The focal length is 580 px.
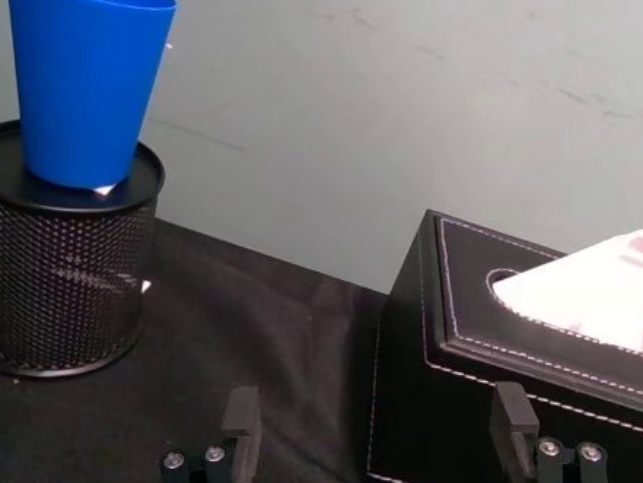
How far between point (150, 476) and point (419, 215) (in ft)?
1.580

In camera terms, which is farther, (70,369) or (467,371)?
(70,369)

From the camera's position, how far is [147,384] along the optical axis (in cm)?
29.2

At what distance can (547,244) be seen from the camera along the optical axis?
26.14 inches

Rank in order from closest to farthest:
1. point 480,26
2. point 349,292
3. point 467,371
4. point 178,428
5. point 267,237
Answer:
point 467,371 → point 178,428 → point 349,292 → point 480,26 → point 267,237

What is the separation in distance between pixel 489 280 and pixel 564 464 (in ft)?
0.531

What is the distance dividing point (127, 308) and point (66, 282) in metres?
0.044

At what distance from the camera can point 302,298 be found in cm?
38.9

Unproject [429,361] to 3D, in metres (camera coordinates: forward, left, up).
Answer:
(0.238, -0.045, -0.049)

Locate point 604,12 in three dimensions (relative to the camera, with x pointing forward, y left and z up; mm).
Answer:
(535, -272, 221)

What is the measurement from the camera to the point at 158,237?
15.66 inches

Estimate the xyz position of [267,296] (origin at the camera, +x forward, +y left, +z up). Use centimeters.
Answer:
(37.9, 3.5, -3.6)

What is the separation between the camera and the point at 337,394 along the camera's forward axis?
0.325 meters

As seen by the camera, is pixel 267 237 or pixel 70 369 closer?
pixel 70 369

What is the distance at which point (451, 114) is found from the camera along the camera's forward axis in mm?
609

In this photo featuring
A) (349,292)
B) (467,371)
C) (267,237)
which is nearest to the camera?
(467,371)

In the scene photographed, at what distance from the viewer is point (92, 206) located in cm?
23.7

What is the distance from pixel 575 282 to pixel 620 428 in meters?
0.069

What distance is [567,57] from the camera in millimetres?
561

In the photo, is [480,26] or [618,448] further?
[480,26]

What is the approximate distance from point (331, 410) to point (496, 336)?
0.352 feet

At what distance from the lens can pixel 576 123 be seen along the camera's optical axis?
23.25 inches

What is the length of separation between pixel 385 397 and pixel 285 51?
0.428 metres
